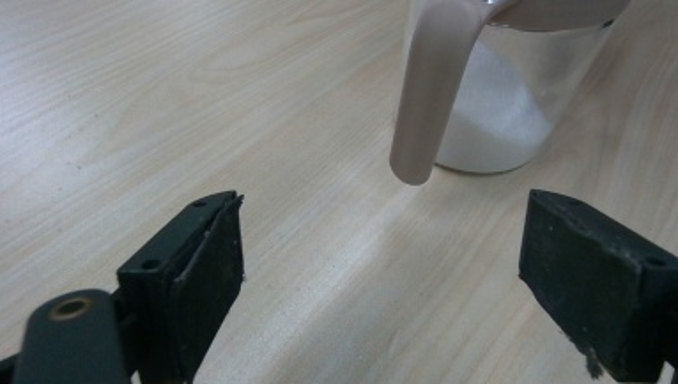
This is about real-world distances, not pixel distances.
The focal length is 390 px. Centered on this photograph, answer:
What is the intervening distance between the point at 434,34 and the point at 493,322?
0.104m

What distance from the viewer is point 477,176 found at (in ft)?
0.603

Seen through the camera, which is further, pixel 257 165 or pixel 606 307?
pixel 257 165

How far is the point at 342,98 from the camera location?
21.8 cm

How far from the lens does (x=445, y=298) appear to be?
0.148m

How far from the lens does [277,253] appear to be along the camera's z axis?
0.159m

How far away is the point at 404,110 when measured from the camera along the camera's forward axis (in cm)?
13.0

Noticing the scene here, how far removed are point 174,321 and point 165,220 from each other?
11.2 centimetres

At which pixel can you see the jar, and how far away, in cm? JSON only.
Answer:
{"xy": [500, 87], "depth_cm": 14.5}

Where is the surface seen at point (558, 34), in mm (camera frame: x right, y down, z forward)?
(73, -53, 124)

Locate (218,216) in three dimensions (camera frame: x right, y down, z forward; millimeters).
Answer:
(-27, 5, 86)

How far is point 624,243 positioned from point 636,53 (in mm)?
254

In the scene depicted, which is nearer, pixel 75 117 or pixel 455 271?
pixel 455 271

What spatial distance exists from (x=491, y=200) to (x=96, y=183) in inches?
7.19

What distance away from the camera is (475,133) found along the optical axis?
0.539 feet

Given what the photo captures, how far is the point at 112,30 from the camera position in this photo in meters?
0.257

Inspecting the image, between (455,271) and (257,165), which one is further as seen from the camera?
(257,165)

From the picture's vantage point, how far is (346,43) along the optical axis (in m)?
0.251
